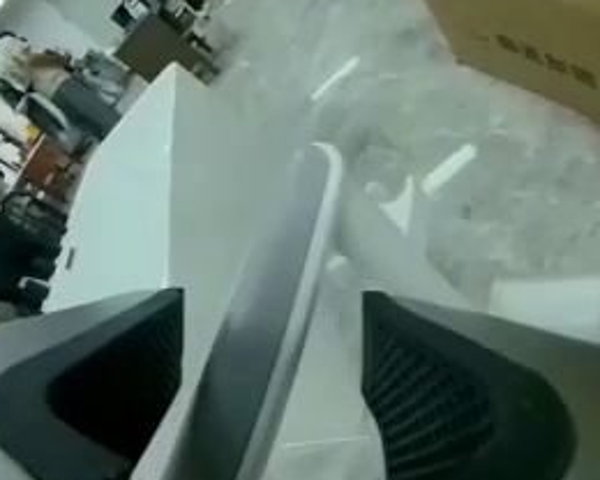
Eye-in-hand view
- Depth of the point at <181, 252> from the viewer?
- About 0.688 metres.
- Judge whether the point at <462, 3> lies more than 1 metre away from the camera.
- No
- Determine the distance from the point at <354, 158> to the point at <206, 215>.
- 0.616 metres or so.
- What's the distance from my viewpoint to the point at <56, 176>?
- 4.346 metres, roughly.
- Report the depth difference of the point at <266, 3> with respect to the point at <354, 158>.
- It's 1.240 metres farther away.
